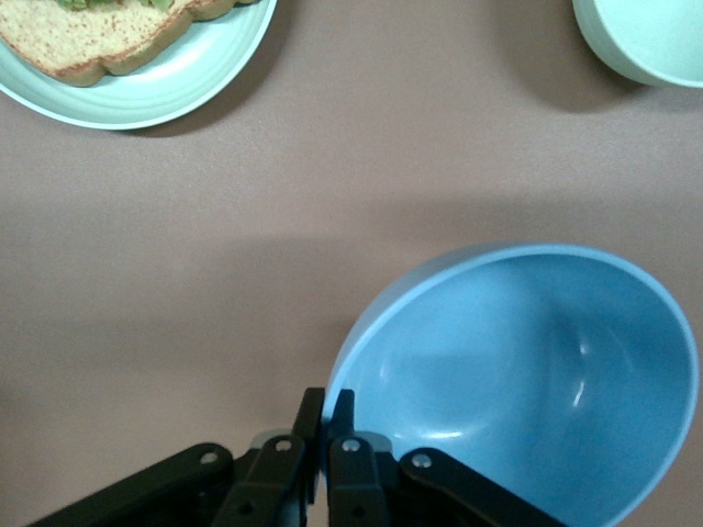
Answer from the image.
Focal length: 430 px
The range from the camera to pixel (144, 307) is twenty-nine centimetres.
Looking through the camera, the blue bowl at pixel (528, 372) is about eighteen centimetres away.
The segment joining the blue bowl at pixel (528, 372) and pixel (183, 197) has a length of twenty-three centimetres.
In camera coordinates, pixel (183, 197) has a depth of twenty-eight centimetres.
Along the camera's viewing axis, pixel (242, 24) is twenty-five centimetres out.
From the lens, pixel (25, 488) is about thirty-two centimetres away.
